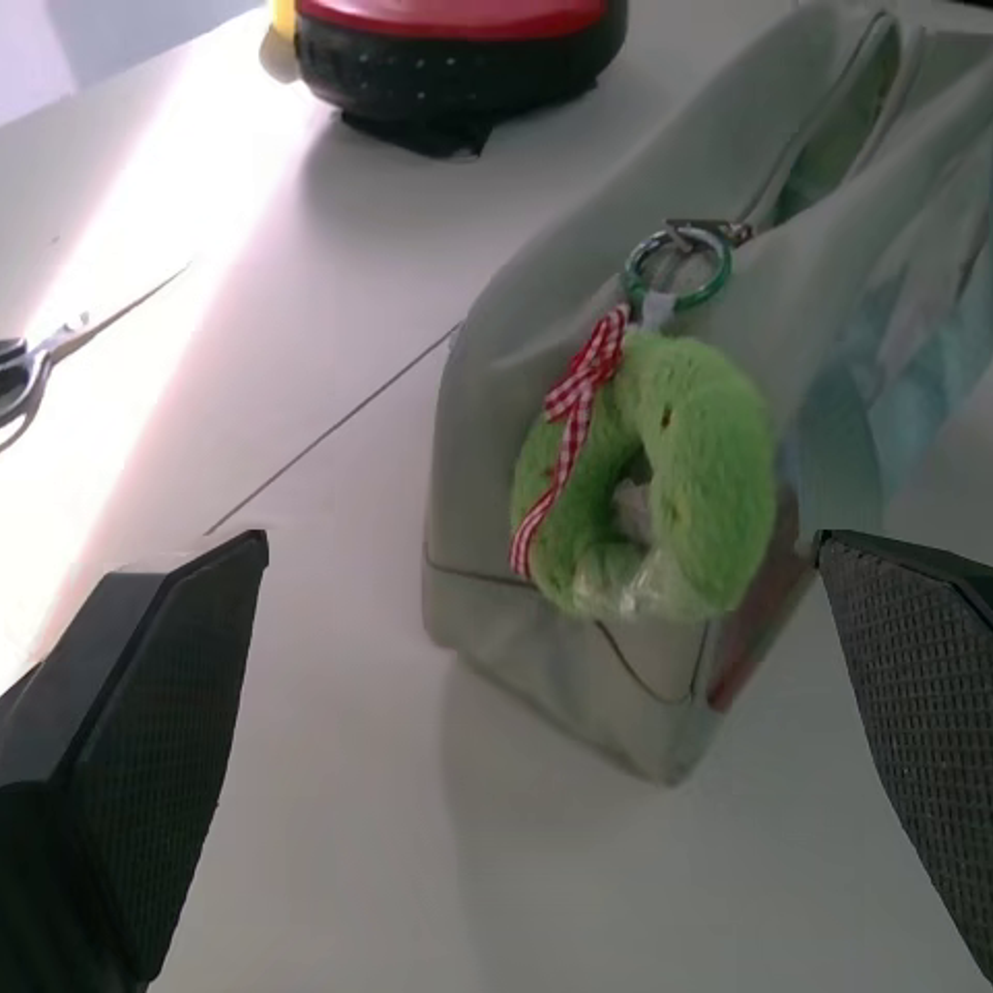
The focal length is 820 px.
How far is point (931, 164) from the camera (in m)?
0.181
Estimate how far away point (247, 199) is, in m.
0.487
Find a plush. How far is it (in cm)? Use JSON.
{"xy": [681, 412], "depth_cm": 13.1}
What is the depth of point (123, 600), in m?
0.074
